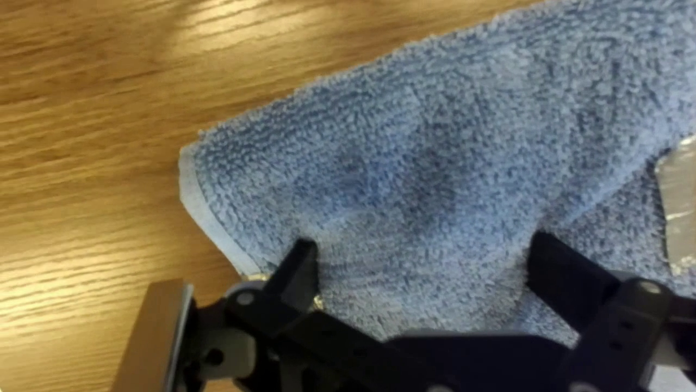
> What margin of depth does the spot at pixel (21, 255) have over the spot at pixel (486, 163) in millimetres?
26 mm
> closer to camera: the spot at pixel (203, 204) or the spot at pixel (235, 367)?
The spot at pixel (235, 367)
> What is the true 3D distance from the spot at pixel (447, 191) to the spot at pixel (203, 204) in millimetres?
91 mm
